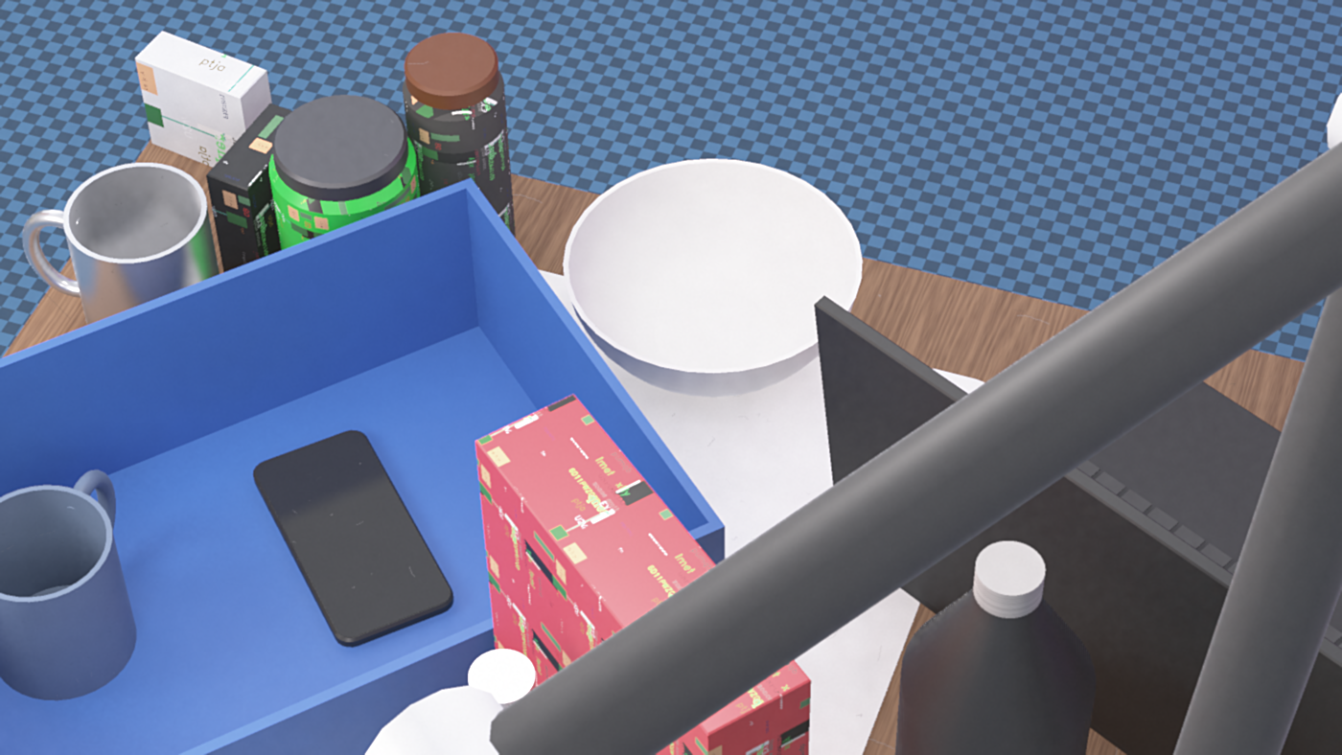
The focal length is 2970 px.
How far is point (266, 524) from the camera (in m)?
1.703
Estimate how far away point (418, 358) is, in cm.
178.8
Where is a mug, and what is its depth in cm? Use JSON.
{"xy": [128, 230], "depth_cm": 180.0}
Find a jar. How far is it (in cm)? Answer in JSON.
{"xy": [459, 118], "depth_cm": 174.1}
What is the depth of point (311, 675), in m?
1.631
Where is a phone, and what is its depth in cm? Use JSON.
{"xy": [353, 538], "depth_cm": 168.5}
